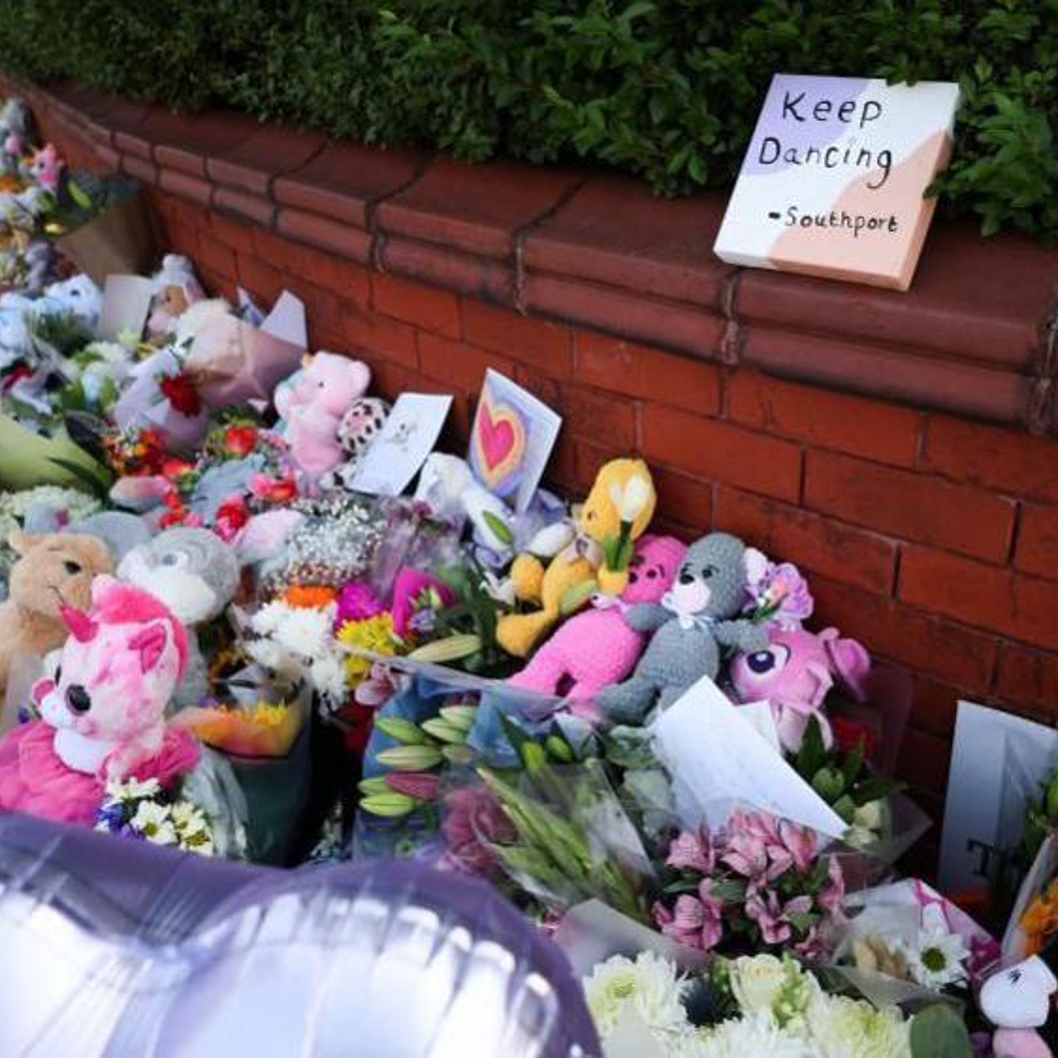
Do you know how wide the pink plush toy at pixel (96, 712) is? 17cm
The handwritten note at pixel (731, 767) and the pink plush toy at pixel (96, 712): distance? 60cm
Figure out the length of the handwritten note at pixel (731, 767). 20cm
